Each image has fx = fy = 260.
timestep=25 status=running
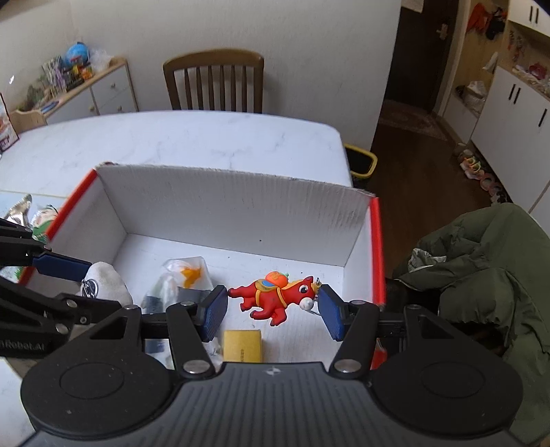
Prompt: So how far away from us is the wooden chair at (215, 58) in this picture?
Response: 87.2 cm

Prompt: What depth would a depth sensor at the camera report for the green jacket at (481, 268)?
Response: 37.9 cm

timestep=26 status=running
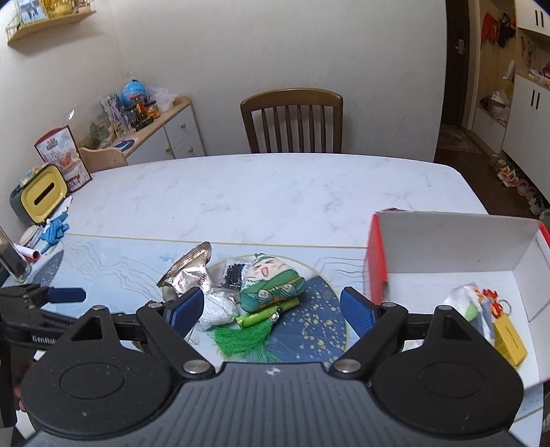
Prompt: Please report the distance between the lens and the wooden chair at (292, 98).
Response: 100.5 cm

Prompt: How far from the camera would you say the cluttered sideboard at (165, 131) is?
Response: 97.3 cm

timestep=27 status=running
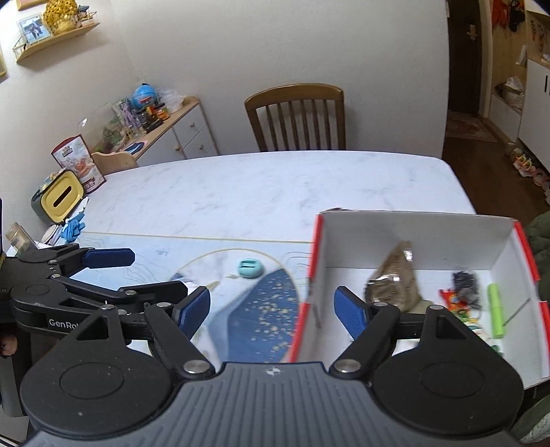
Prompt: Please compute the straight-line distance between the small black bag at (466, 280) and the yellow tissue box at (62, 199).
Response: 108.5 cm

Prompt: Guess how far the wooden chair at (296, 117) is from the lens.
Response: 112.8 cm

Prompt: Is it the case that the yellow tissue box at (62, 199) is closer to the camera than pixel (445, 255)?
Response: No

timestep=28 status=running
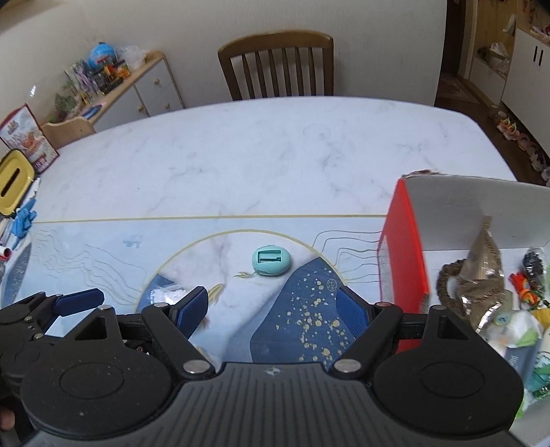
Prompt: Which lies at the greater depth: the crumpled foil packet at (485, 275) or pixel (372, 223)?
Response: Pixel (372, 223)

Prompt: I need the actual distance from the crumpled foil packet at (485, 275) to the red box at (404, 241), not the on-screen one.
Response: 8.0 cm

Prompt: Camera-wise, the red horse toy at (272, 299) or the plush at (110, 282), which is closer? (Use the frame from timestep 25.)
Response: The red horse toy

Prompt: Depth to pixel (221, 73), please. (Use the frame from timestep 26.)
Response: 104.8 cm

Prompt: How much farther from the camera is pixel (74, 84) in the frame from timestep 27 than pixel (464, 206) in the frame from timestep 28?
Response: 58.1 cm

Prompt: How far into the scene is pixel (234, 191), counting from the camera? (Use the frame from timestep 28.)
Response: 33.9 cm

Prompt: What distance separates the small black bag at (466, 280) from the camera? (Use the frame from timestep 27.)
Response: 26.5 cm

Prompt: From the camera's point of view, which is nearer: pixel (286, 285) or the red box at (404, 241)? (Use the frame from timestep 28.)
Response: The red box at (404, 241)

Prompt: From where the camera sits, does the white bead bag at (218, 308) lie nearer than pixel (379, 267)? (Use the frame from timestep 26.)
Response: No

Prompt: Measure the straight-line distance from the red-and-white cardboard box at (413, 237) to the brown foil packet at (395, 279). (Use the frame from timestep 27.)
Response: 7.3 cm

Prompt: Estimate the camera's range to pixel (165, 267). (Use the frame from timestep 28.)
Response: 28.7 cm

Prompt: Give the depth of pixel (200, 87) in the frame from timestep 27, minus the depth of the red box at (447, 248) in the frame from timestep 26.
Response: 88.2 cm

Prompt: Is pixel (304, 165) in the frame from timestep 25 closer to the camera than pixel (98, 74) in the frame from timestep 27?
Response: Yes

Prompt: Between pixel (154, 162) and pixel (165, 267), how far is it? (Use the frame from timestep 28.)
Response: 22.8 cm

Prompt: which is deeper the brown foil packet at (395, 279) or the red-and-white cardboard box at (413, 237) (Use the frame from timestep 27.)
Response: The red-and-white cardboard box

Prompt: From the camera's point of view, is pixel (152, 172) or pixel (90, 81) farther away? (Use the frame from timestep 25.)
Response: Pixel (90, 81)

